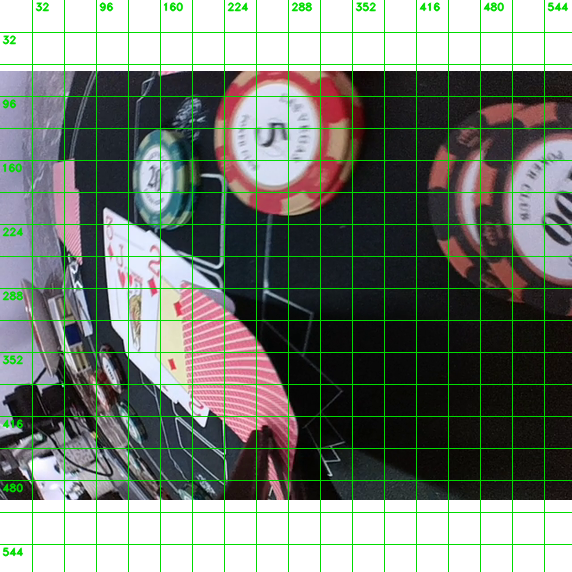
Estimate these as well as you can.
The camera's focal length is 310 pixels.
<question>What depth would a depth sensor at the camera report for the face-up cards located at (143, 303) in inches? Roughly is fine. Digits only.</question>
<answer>6</answer>
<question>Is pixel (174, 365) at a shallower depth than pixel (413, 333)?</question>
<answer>no</answer>
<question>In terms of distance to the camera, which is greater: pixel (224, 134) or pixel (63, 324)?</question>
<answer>pixel (63, 324)</answer>
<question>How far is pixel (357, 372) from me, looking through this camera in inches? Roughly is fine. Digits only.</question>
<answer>3</answer>
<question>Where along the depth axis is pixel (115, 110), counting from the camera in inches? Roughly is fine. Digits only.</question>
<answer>5</answer>
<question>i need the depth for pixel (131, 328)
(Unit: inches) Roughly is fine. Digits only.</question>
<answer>7</answer>
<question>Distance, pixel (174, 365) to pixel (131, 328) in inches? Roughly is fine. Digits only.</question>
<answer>2</answer>
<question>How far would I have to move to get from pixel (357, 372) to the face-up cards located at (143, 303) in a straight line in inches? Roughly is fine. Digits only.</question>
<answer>5</answer>
